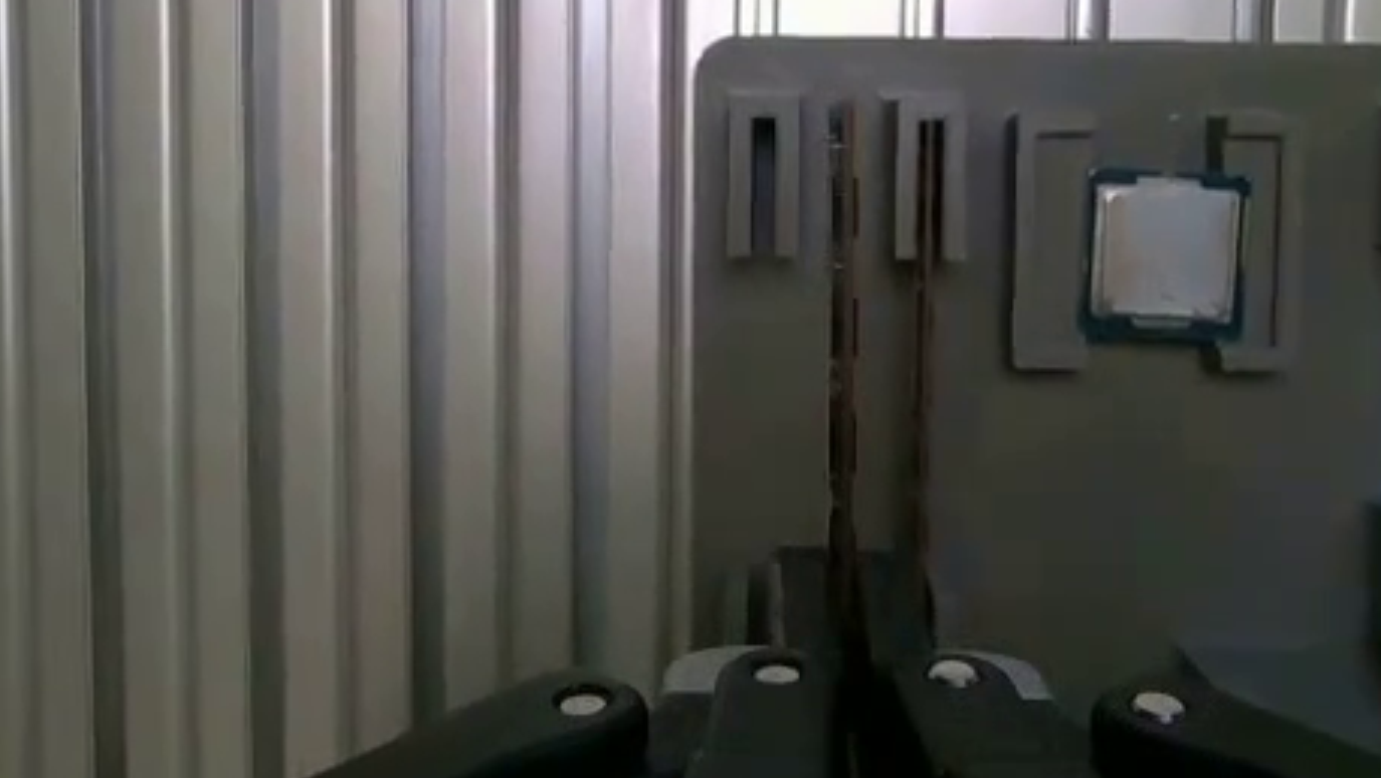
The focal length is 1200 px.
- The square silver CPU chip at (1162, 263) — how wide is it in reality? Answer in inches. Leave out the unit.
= 1.3
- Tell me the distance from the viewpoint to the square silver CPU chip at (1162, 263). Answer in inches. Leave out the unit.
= 10.4
